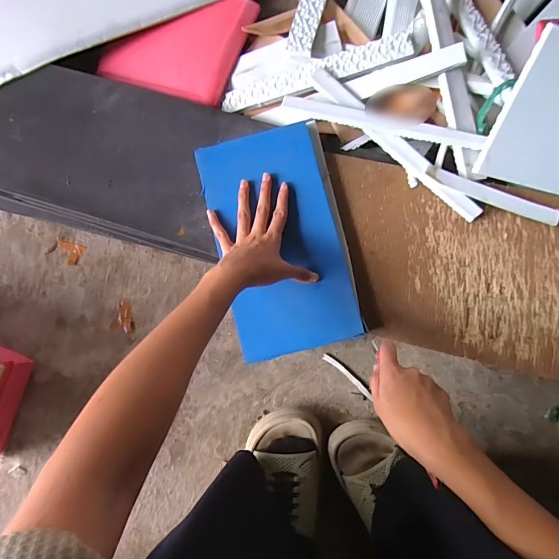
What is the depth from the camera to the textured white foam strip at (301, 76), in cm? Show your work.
Edge pixels: (222, 105), (413, 43)
Actual span across the view ≈ 27.6 cm
Apparent span = √((413 - 222)² + (105 - 43)²) = 201 px
Focal length ≈ 360 px
Depth = focal length · actual span / apparent span = 360 · 27.6 / 201 = 49.4 cm
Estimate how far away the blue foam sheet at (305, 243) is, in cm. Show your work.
Edge pixels: (254, 134), (306, 350)
Actual span across the view ≈ 28.3 cm
Apparent span = √((306 - 254)² + (350 - 134)²) = 222 px
Depth = focal length · actual span / apparent span = 360 · 28.3 / 222 = 45.9 cm
